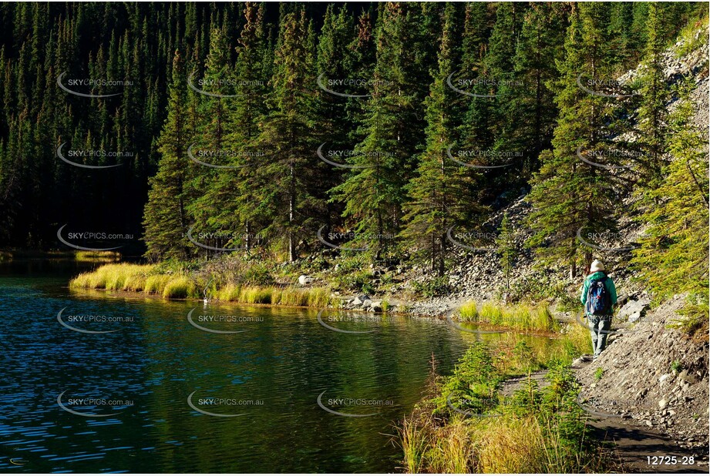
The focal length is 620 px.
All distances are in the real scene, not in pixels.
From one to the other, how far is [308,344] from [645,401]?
13.7 meters

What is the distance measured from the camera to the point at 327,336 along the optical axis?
83.7ft

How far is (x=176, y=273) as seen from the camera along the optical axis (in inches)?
1746

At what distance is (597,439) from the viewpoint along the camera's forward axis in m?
10.5

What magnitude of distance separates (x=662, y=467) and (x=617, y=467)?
2.30 ft

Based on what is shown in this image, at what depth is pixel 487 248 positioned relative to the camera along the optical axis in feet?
129

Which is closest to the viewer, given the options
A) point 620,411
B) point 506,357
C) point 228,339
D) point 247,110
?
point 620,411

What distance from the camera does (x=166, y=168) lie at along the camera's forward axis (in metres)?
55.5

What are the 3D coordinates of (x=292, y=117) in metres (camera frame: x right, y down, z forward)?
(-4.64, -8.96, 46.03)

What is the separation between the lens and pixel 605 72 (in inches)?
1273

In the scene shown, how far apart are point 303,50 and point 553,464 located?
45940 millimetres

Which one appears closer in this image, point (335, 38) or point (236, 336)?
point (236, 336)

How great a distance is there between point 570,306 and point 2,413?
74.2 feet

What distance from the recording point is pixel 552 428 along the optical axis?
9906 mm

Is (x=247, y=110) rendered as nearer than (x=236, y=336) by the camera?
No

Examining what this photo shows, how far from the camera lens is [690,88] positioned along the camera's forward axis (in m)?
17.0

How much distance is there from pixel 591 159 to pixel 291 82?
80.7ft

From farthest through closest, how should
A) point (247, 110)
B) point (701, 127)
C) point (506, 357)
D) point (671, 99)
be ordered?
point (247, 110)
point (671, 99)
point (701, 127)
point (506, 357)

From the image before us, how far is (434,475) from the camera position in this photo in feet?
32.5

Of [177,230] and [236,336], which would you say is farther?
[177,230]

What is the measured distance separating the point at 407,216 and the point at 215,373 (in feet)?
69.3

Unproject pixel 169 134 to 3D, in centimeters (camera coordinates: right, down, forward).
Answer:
(-1674, -934, 5581)

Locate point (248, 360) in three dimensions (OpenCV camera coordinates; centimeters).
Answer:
(-357, 410, 2077)
